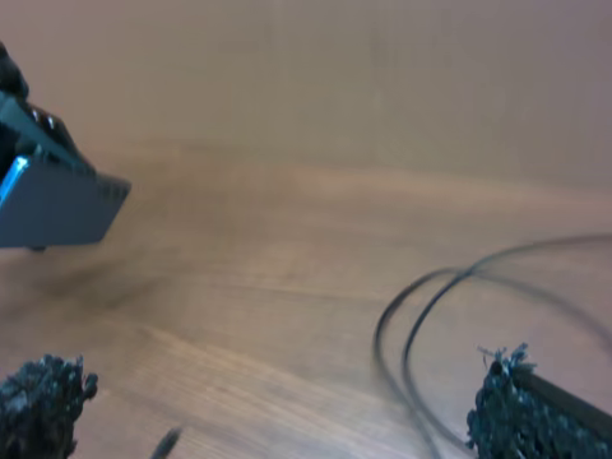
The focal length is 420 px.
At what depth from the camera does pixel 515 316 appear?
442 mm

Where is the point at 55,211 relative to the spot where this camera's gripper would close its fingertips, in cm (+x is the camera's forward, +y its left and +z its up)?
(24.1, 20.6, 5.0)

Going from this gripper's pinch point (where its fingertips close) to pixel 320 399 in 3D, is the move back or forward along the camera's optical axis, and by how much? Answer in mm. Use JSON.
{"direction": "forward", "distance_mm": 297}

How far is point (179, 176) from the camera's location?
72.6 cm

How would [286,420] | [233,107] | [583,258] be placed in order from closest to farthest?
[286,420]
[583,258]
[233,107]

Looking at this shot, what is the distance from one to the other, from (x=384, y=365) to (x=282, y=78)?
44.3cm

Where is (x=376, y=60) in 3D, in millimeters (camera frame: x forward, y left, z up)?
(568, -96, 230)

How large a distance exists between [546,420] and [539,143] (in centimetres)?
57.2

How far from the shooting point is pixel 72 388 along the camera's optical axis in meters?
0.087

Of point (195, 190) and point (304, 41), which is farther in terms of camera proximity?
point (195, 190)

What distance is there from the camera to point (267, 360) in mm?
429

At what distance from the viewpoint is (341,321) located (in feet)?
1.499

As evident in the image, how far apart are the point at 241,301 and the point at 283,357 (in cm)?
9.5

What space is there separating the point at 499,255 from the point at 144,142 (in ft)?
2.225

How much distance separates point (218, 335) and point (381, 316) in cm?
18.1

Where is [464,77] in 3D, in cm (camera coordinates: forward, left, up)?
(54.2, -20.4, 19.7)

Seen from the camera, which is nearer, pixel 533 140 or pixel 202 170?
pixel 533 140

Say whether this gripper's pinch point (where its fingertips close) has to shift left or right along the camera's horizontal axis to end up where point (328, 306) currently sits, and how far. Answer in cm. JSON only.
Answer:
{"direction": "right", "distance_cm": 3.0}

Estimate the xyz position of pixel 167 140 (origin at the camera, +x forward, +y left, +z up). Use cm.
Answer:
(80.1, 27.3, 17.5)

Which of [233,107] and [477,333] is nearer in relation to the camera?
[477,333]

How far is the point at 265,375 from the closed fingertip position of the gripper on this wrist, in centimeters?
34.1

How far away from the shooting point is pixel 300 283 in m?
0.506

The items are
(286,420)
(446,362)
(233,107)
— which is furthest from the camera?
(233,107)

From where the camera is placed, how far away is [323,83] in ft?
2.018

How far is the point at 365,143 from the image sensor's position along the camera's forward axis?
25.71 inches

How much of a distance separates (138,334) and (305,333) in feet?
0.636

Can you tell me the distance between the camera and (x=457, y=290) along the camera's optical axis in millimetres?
475
